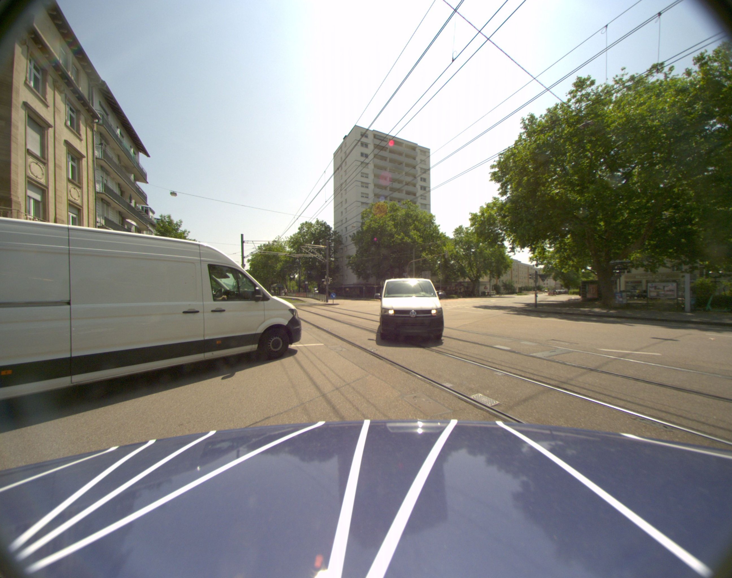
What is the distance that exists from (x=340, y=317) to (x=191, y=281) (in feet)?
36.0

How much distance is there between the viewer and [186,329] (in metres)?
4.45

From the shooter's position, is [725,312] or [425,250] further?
[425,250]

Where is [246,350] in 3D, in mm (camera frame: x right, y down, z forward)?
(-2464, 1179, 5219)

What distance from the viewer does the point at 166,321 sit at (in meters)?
4.26

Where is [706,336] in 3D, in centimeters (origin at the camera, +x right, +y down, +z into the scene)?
(1187, 156, 900)

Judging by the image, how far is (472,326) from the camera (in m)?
11.0

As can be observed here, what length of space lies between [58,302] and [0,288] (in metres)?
0.48

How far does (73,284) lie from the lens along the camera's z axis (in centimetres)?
354

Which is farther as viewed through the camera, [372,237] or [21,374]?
[372,237]

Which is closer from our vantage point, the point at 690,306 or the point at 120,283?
the point at 120,283

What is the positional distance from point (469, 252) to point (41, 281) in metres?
68.9

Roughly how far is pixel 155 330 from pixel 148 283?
771 mm

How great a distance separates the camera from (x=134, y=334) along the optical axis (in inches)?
155

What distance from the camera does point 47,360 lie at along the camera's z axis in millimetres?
3290

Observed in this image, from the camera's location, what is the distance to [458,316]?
1523 centimetres

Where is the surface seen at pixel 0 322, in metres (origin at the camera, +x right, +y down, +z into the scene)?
(-4.35, 0.36, 3.05)

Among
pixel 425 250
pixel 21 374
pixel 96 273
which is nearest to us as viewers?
pixel 21 374

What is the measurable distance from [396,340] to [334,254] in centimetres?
6527

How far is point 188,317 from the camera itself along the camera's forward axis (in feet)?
14.8

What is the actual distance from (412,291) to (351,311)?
35.2 feet

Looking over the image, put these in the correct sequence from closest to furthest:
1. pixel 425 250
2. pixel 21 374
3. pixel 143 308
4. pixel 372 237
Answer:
pixel 21 374, pixel 143 308, pixel 372 237, pixel 425 250

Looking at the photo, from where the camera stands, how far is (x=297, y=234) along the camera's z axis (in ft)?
253
